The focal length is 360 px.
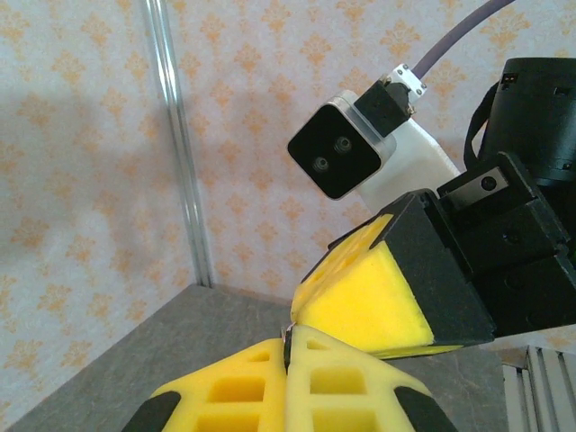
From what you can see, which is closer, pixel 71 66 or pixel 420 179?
pixel 420 179

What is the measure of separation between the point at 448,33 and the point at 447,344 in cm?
16.6

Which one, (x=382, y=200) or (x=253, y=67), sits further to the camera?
(x=253, y=67)

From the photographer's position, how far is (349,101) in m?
0.170

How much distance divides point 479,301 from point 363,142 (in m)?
0.084

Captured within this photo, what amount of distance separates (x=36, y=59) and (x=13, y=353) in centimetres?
46.7

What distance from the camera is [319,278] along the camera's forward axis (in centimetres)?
13.7

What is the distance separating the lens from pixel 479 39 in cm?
51.0

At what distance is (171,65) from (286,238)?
0.451 metres

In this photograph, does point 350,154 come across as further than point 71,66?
No

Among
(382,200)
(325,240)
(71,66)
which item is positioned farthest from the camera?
(325,240)

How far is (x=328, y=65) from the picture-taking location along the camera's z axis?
62.0 centimetres

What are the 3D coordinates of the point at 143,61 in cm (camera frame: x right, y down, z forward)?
(-28.9, -32.0, 72.4)

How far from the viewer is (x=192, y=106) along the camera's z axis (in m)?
0.782

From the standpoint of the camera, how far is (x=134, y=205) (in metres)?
0.743

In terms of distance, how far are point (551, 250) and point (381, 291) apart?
69 mm

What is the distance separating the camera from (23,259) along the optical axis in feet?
1.845

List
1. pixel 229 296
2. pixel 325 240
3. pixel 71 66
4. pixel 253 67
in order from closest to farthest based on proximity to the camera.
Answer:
pixel 71 66 < pixel 253 67 < pixel 325 240 < pixel 229 296

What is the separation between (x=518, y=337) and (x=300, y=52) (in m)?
0.651

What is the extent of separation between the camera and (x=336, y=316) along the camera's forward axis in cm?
11.0

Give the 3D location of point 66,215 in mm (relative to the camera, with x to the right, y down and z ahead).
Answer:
(-381, -2, 616)

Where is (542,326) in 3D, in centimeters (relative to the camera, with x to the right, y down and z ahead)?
(9.5, 4.0, 12.9)

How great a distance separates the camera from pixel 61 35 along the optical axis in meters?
0.578
